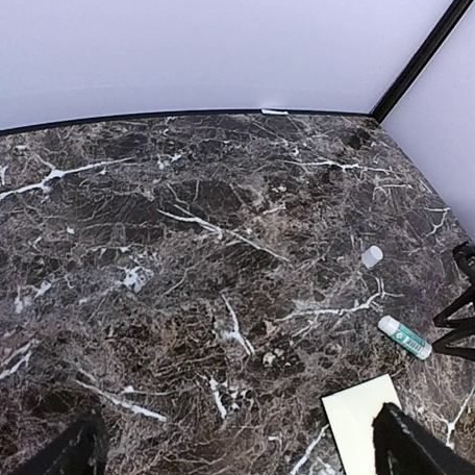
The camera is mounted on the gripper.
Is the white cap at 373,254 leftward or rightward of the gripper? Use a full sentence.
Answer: The white cap at 373,254 is positioned to the gripper's right.
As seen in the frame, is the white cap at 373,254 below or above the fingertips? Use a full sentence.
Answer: The white cap at 373,254 appears above the fingertips in the frame.
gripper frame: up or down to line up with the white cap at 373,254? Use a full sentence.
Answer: To aim directly at the white cap at 373,254, the end effector must shift, in its own frame, down.
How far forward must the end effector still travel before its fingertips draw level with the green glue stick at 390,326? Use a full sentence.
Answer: Counting only the direction the gripper points, the green glue stick at 390,326 is ahead of the jaw tips by 27.4 cm.
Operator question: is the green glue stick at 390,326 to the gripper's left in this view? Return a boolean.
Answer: False
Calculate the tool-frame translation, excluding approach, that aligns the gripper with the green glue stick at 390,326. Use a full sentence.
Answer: In gripper coordinates, pointing the fingers straight at the green glue stick at 390,326 calls for a shift of 19.4 cm right and 18.2 cm down.
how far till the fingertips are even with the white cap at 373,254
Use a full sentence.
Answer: The forward distance from the fingertips along the gripper's pointing direction to the white cap at 373,254 is 36.5 cm.
